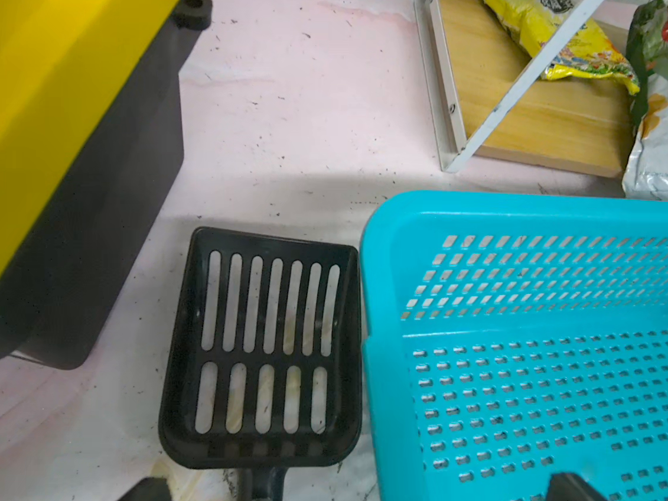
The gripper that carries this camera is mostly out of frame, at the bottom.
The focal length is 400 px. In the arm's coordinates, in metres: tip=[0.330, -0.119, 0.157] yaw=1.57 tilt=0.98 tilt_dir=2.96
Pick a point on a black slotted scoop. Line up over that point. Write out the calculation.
Black slotted scoop: pixel (261, 394)
Spot straight below the gripper: (292, 498)
Error right in the picture ≈ -0.021 m
Error up in the picture ≈ 0.049 m
Picture right, in the arm's axes = (cos(yaw), sin(yaw)) = (cos(1.57), sin(1.57)) = (0.001, 1.000)
Picture up, in the arm's axes = (-sin(yaw), cos(yaw)) = (-1.000, 0.001)
Move = error right × picture right + error up × picture up = -0.021 × (0.001, 1.000) + 0.049 × (-1.000, 0.001) = (-0.049, -0.021) m
Goal = tip + move = (0.330, -0.119) + (-0.049, -0.021) = (0.281, -0.140) m
Distance to move = √((-0.049)² + (-0.021)²) = 0.053 m
Lined up before the move (within 0.02 m)? 0.053 ≥ 0.02, so no
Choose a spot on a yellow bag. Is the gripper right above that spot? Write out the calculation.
Yellow bag: pixel (529, 10)
Spot straight below the gripper: (292, 498)
Error right in the picture ≈ 0.169 m
Error up in the picture ≈ 0.350 m
Picture right, in the arm's axes = (cos(yaw), sin(yaw)) = (cos(1.57), sin(1.57)) = (0.001, 1.000)
Picture up, in the arm's axes = (-sin(yaw), cos(yaw)) = (-1.000, 0.001)
Move = error right × picture right + error up × picture up = 0.169 × (0.001, 1.000) + 0.350 × (-1.000, 0.001) = (-0.350, 0.169) m
Goal = tip + move = (0.330, -0.119) + (-0.350, 0.169) = (-0.020, 0.050) m
Distance to move = √((-0.350)² + 0.169²) = 0.389 m
Lined up (within 0.02 m)? 0.389 ≥ 0.02, so no
